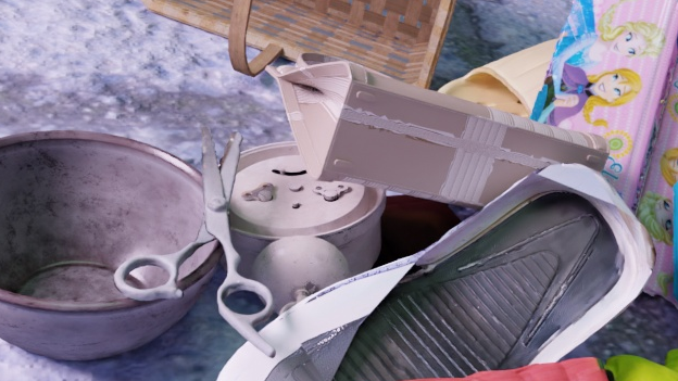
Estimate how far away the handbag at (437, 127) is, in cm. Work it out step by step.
Edges: (271, 74), (606, 158)
True size ≈ 21.4 cm
Apparent size = sqrt((606 - 271)^2 + (158 - 74)^2) = 345 px
Focal length ≈ 1000 px
Depth = focal length * true size / apparent size = 1000 * 21.4 / 345 = 62.0 cm
